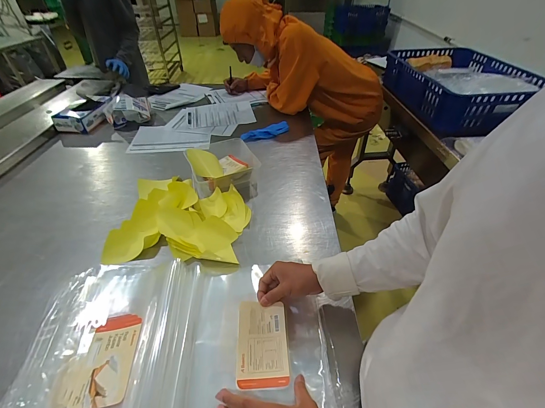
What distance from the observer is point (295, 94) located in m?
1.042

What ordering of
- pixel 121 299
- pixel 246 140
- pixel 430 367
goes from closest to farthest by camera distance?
pixel 430 367, pixel 121 299, pixel 246 140

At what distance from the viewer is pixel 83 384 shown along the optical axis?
1.351 feet

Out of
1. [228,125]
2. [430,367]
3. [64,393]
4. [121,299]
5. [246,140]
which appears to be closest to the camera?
[430,367]

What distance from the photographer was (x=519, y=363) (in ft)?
0.573

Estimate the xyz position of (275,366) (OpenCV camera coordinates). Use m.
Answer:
(0.005, 0.261, 0.432)

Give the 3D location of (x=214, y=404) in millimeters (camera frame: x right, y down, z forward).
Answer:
(-87, 302, 405)

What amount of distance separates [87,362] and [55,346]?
0.068m

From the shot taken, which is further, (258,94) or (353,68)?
(258,94)

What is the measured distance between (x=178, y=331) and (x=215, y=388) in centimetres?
11.4

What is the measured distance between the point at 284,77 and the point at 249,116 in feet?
0.719

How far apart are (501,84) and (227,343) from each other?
116.0 centimetres

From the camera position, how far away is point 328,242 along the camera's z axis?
2.076 feet

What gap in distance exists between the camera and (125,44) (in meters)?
1.578

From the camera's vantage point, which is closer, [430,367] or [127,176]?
[430,367]

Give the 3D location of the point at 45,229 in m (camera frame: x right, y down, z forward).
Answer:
(-0.570, 0.065, 0.675)

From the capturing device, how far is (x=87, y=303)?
1.695 ft

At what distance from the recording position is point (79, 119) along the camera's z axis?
3.390 ft

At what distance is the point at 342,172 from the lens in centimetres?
170.0

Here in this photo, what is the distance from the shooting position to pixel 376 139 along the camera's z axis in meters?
2.518

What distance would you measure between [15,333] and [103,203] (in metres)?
0.373

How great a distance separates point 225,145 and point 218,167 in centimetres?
8.3

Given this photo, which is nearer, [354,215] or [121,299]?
[121,299]
